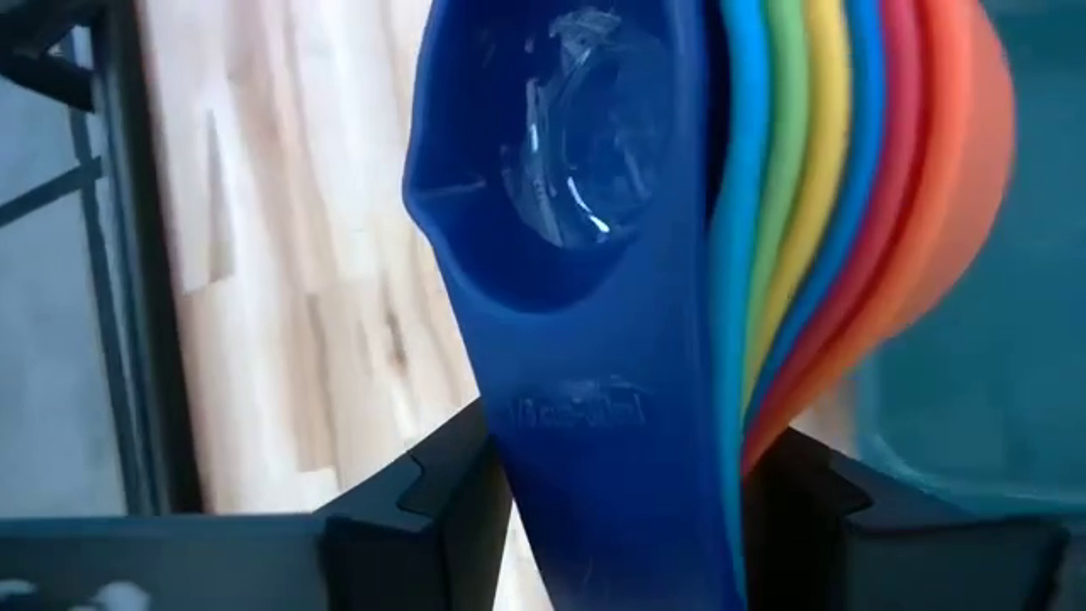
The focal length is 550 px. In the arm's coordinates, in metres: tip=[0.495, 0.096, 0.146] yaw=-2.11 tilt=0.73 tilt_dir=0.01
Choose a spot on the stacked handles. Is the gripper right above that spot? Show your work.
Stacked handles: pixel (620, 459)
Where the gripper would land: (599, 405)
Error right in the picture ≈ 0.015 m
Error up in the picture ≈ -0.010 m
Picture right, in the arm's axes = (cos(yaw), sin(yaw)) = (cos(-2.11), sin(-2.11)) = (-0.513, -0.858)
Picture up, in the arm's axes = (-sin(yaw), cos(yaw)) = (0.858, -0.513)
Move = error right * picture right + error up * picture up = 0.015 * (-0.513, -0.858) + (-0.010) * (0.858, -0.513) = (-0.016, -0.008) m
New position = tip + move = (0.495, 0.096) + (-0.016, -0.008) = (0.479, 0.088) m
Length of the move = sqrt((-0.016)^2 + (-0.008)^2) = 0.018 m
Lined up (within 0.02 m)? 0.018 < 0.02, so yes
